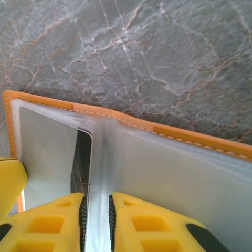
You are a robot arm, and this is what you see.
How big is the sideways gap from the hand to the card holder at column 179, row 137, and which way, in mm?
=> Probably 29 mm to the right.
